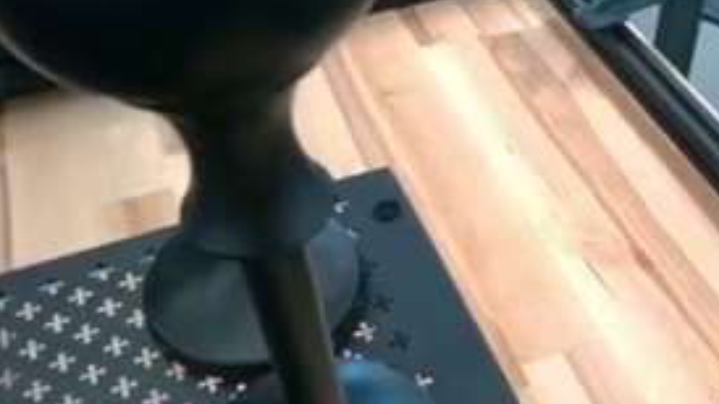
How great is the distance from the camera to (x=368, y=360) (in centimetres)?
23.8

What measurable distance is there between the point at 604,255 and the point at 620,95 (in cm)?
14.3

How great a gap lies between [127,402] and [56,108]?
385mm

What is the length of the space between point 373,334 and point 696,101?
0.340m

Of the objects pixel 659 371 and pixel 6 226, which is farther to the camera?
pixel 6 226

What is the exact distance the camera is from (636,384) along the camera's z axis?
0.391m

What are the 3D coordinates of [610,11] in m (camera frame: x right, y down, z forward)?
(0.169, -0.127, 0.576)

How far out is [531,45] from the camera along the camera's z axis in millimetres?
597

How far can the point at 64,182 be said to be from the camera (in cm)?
53.4

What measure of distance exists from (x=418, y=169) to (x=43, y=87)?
0.862ft

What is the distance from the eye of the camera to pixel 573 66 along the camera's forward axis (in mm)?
575

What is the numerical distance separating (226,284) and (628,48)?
39.3cm

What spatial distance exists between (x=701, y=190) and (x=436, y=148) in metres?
0.159

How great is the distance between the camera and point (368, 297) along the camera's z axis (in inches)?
10.52

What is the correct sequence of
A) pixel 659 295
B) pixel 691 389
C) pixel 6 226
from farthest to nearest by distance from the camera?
1. pixel 6 226
2. pixel 659 295
3. pixel 691 389

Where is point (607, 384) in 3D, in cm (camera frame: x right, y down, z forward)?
(11.9, 8.7, 39.3)

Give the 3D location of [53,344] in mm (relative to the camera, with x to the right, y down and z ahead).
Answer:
(-92, 44, 264)

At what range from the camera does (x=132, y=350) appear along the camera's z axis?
0.856 feet

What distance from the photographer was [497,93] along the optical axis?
56.1cm

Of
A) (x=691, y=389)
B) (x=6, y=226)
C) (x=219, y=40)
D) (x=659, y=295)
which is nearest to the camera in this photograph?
(x=219, y=40)

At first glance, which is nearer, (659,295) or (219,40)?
(219,40)

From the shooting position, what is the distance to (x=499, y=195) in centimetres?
49.3
